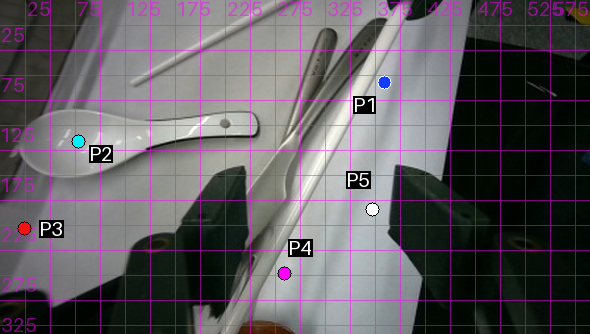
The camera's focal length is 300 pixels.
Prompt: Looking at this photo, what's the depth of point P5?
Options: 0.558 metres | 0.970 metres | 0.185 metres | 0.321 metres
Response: 0.185 metres

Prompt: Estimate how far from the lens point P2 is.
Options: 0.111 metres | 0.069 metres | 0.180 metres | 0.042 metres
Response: 0.180 metres

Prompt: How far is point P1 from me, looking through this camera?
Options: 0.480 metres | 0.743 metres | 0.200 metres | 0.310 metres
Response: 0.200 metres

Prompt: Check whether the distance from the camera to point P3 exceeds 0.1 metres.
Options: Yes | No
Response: Yes

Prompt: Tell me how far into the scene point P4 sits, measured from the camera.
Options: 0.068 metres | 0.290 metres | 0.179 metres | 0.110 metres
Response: 0.179 metres

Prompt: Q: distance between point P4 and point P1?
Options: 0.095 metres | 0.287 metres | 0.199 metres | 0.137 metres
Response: 0.137 metres

